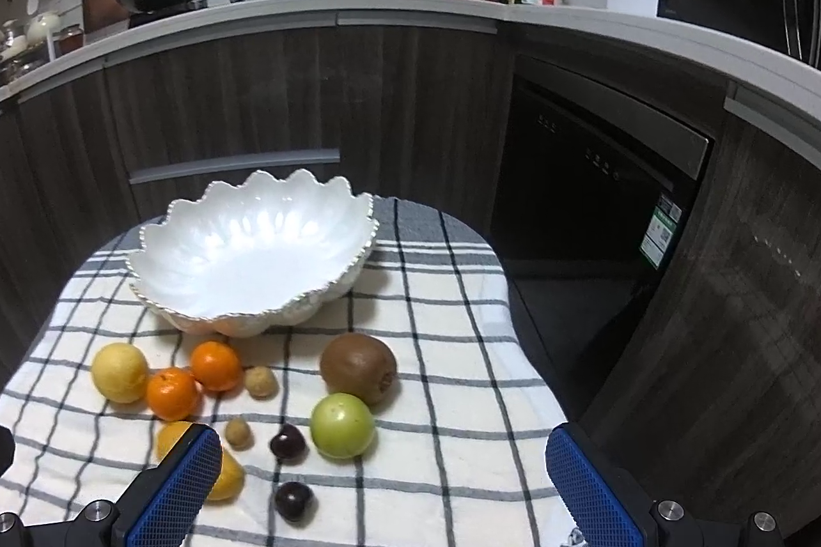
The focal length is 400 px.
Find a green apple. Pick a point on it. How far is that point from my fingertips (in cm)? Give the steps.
Where the fingertips would meet: at (386, 419), depth ≈ 12.9 cm
Green apple: at (343, 429), depth ≈ 26.1 cm
Ahead = object depth - fingertip depth = 26.1 - 12.9 = 13.2 cm
Right of the fingertips ≈ -2.8 cm
Down from the fingertips ≈ 4.4 cm
Distance = sqrt(ahead^2 + right^2 + down^2) = sqrt(13.2^2 + (-2.8)^2 + 4.4^2) = 14.2 cm
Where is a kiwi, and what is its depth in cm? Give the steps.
Pixel: (357, 365)
Opposite edges: (321, 354), (394, 378)
Size in the image = sqrt((394 - 321)^2 + (378 - 354)^2) = 77 px
Actual size ≈ 6.0 cm
Distance from the camera = focal length * actual size / size in the image = 400 * 6.0 / 77 = 31.2 cm
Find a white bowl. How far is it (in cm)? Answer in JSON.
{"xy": [240, 261], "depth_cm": 45.6}
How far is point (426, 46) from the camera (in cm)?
73.0
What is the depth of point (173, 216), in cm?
44.5
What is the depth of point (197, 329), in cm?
32.8
